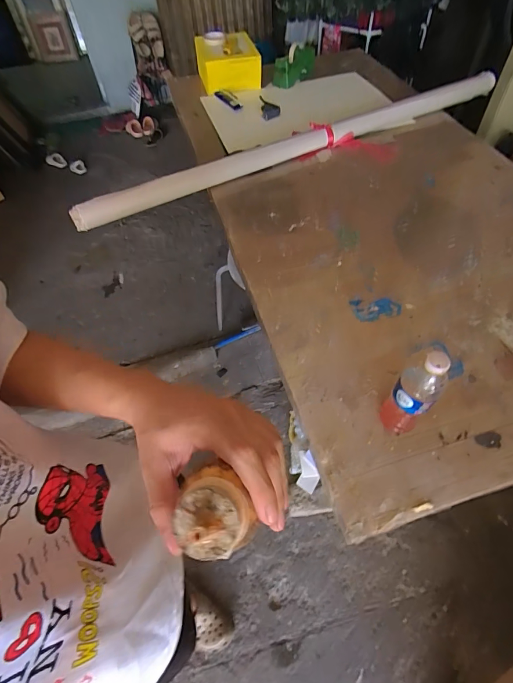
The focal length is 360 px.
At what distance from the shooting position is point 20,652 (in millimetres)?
232

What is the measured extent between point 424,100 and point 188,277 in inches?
48.00

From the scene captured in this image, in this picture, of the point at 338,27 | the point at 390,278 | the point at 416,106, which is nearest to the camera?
the point at 390,278

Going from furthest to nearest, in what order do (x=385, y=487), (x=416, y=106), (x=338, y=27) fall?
1. (x=338, y=27)
2. (x=416, y=106)
3. (x=385, y=487)

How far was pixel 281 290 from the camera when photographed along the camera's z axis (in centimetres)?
83.6

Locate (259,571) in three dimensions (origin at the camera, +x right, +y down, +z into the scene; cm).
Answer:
(0.8, 74.1, 115.8)

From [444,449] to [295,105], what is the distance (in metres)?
1.273

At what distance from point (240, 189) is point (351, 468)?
84.0cm

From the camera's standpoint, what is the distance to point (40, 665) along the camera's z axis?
0.250 metres

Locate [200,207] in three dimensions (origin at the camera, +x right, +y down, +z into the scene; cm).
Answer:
(-32.0, -76.5, 205.9)

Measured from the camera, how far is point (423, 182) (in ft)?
3.431

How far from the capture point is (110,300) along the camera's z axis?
6.329 ft

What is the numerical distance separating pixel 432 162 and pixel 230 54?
82.8 centimetres

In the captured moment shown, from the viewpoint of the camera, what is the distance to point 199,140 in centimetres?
143.8

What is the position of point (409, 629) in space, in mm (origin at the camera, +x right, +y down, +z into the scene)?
(453, 852, 1062)

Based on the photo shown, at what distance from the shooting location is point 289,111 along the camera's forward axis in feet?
4.319

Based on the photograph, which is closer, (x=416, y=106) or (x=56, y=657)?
(x=56, y=657)

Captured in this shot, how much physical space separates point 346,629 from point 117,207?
54.27 inches

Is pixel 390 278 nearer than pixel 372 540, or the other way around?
pixel 390 278

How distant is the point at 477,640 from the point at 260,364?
44.81 inches

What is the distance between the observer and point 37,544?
0.887ft

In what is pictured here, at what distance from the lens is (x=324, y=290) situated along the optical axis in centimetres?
82.5

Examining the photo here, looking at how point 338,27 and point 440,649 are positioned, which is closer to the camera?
point 440,649
